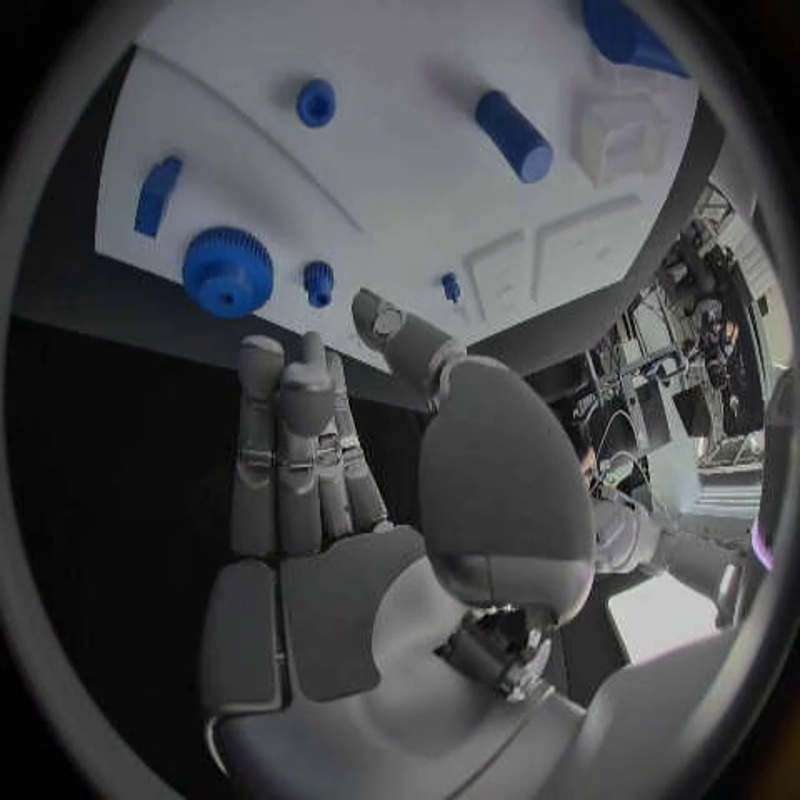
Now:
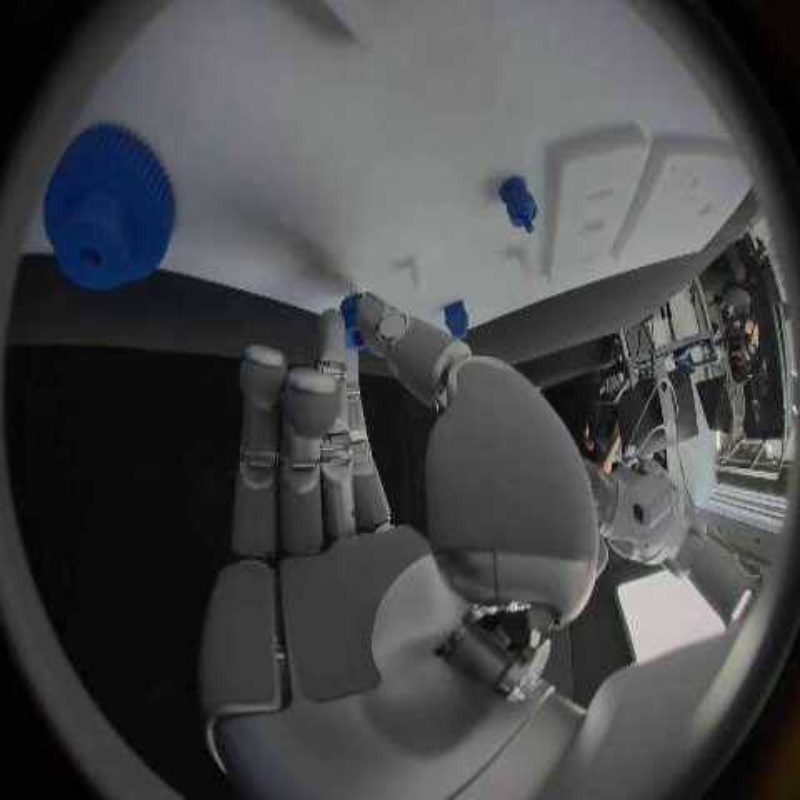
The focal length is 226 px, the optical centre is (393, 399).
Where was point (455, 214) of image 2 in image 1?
[417, 295]
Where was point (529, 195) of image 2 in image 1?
[455, 284]
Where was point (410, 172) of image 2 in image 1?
[392, 280]
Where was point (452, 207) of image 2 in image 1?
[414, 292]
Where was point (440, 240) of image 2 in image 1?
[409, 308]
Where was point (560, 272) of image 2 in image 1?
[496, 317]
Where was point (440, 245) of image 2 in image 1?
[409, 311]
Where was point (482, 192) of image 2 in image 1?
[430, 284]
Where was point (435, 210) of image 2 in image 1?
[405, 295]
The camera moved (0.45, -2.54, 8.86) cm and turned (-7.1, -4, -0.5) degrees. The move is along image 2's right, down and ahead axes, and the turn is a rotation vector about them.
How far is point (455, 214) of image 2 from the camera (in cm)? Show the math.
Match in image 1: (417, 295)
Lens distortion: too large to triangulate
Depth by eye ≈ 9.7 cm
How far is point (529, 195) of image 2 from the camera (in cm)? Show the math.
Match in image 1: (455, 284)
Lens distortion: too large to triangulate
Depth by eye ≈ 7.5 cm
